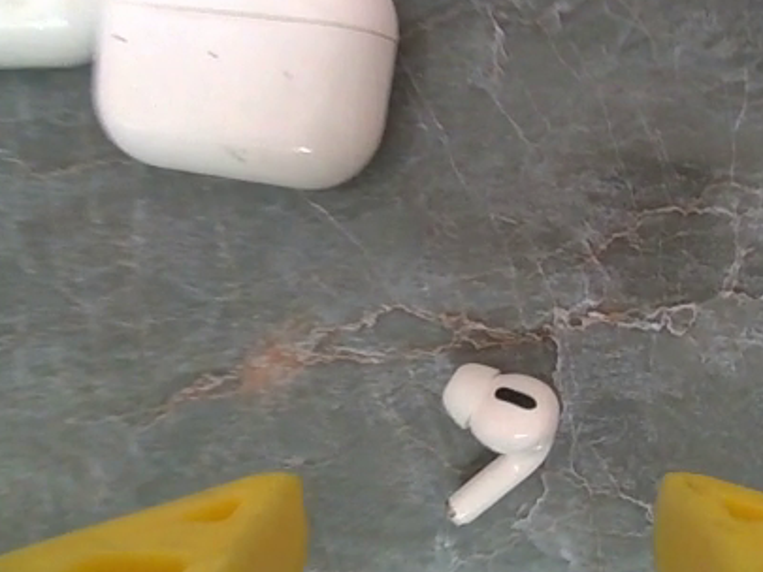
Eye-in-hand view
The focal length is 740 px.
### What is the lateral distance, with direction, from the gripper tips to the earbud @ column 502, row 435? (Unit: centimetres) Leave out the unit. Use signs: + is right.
+0.4

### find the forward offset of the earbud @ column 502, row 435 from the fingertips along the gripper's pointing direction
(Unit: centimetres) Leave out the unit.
3.5

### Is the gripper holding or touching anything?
No, the gripper's jaws are open and nothing is between their tips.

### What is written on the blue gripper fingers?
The fingers are yellow, with no visible writing.

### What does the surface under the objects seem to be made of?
Marble or a marble-look material

